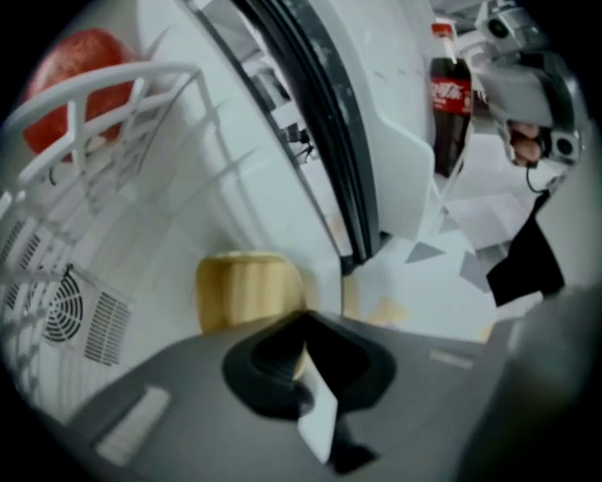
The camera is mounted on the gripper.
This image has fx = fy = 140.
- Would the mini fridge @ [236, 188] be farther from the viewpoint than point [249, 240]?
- No
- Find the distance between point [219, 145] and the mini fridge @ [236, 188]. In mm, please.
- ~39mm
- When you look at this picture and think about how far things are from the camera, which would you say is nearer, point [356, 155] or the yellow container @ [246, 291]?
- It looks like point [356, 155] is nearer.
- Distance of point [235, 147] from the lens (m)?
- I'd estimate 0.088m.
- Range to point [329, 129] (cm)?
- Close to 8.1cm.
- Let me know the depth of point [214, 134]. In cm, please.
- It's roughly 7.8cm from the lens.
